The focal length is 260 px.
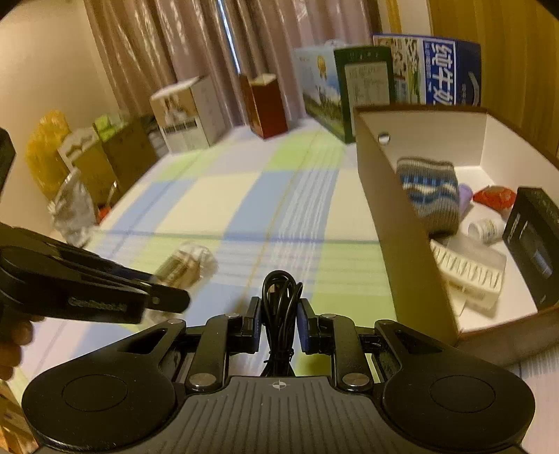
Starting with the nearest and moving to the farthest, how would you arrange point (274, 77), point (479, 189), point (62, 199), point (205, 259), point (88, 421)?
1. point (88, 421)
2. point (205, 259)
3. point (479, 189)
4. point (274, 77)
5. point (62, 199)

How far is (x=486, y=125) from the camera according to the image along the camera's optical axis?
0.301m

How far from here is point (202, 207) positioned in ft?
1.453

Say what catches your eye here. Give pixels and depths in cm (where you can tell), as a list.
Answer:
- black box [534,244]
- coiled black cable [279,297]
- small bottle [487,229]: 23.7 cm
- red packet [496,197]: 26.5 cm

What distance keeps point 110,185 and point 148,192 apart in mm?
753

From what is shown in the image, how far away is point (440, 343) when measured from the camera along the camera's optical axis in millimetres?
68

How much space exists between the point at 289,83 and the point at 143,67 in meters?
1.022

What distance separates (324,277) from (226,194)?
0.830ft

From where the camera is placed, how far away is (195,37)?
1.120 metres

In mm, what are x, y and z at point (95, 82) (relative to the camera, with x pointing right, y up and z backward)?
(-1357, 1185, -1311)

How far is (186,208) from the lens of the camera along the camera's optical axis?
0.452 m

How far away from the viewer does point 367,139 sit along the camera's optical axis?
274 millimetres

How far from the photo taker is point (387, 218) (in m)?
0.239

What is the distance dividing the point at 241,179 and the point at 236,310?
28.3 centimetres

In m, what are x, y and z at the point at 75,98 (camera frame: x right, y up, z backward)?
(-1.412, 0.996, -1.191)

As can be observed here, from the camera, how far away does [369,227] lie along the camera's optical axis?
0.323 meters

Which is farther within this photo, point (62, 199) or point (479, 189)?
point (62, 199)

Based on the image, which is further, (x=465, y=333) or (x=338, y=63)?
(x=338, y=63)
